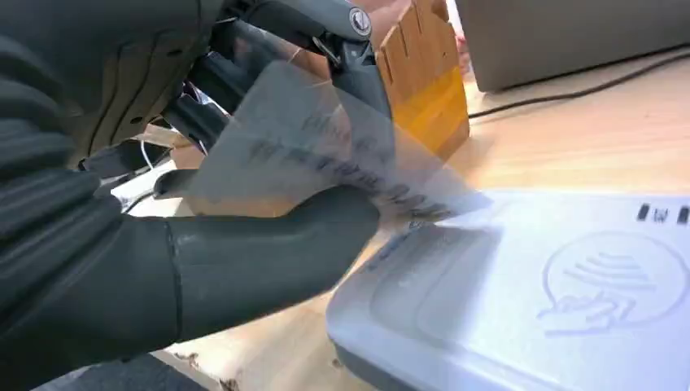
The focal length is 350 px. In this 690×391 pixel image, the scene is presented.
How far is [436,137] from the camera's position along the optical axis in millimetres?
273

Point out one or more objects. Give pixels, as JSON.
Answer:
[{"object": "grey card reader", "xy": [530, 286]}]

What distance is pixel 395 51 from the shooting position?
221mm

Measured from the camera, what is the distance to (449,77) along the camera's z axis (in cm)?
28.0
